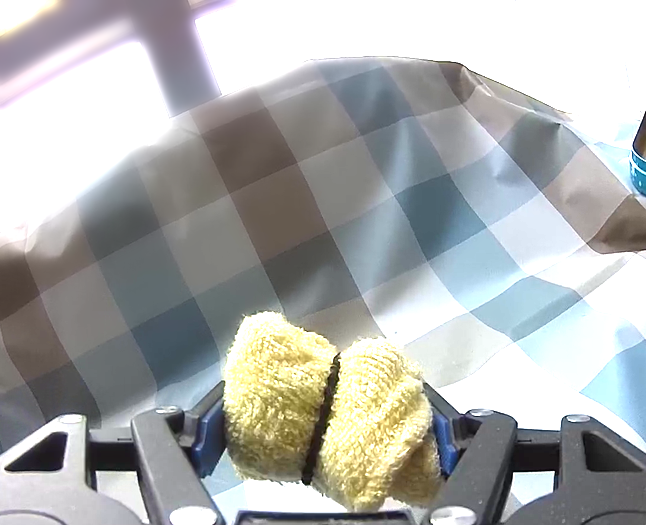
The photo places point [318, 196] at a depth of 14.4in.
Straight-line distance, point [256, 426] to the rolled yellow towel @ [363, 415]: 1.1in.
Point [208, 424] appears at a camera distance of 3.9in.
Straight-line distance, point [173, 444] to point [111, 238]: 11.9in.
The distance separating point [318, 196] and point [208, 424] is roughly 11.2in.
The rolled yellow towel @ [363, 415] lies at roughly 4.0in from the camera.
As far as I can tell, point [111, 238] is 13.2in from the camera.
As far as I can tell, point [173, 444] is 3.1in from the camera.
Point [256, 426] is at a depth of 4.2in.
